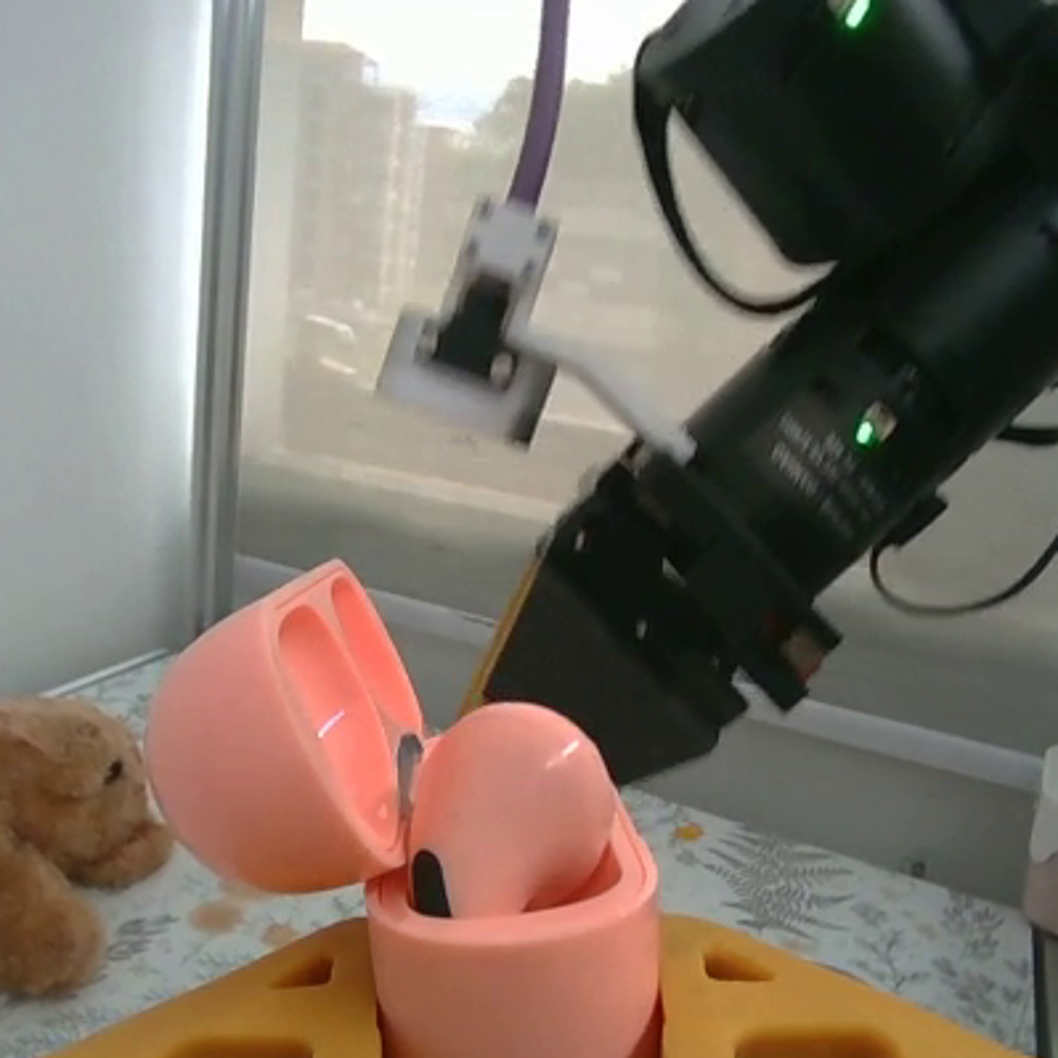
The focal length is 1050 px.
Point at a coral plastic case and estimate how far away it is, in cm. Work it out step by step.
Position in the image: (282, 714)
Edge pixels: (223, 625), (361, 882)
Size in pixels = sqrt((361 - 223)^2 + (882 - 625)^2) = 292 px
True size: about 2.1 cm
Distance from the camera = focal length * true size / size in pixels = 1050 * 2.1 / 292 = 7.6 cm
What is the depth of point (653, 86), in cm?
22.2
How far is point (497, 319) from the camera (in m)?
0.24
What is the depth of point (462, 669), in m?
0.95
